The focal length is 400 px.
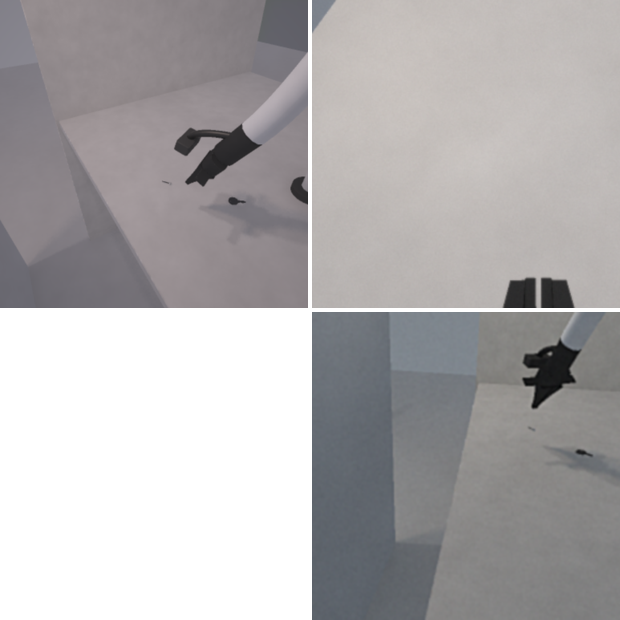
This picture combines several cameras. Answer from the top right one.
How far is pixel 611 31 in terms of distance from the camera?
0.639ft

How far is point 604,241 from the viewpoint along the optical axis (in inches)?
6.69

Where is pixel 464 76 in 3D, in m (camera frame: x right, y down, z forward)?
(-0.001, -0.038, 0.200)

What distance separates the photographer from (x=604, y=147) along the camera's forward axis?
0.592 feet

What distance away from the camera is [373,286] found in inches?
7.14

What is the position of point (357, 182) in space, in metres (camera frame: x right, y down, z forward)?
(-0.049, 0.013, 0.195)

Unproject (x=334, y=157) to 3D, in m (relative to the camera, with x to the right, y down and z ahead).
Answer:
(-0.060, 0.002, 0.200)

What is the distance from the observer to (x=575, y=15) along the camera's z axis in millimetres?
200

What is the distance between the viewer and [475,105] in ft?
0.642

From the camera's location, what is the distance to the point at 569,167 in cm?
18.1

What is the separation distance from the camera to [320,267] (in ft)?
0.614

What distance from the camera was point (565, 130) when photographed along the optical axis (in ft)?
0.609
